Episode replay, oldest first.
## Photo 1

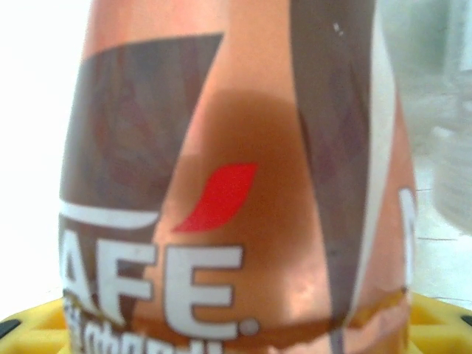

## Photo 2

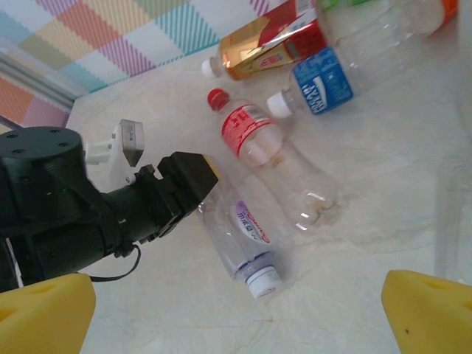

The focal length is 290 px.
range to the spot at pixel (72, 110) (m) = 0.754
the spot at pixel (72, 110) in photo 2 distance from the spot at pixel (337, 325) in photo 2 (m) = 0.778
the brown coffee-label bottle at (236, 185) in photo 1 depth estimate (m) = 0.049
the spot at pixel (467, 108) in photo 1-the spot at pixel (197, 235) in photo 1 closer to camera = spot at pixel (197, 235) in photo 1
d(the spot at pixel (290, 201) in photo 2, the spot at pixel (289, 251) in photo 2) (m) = 0.064
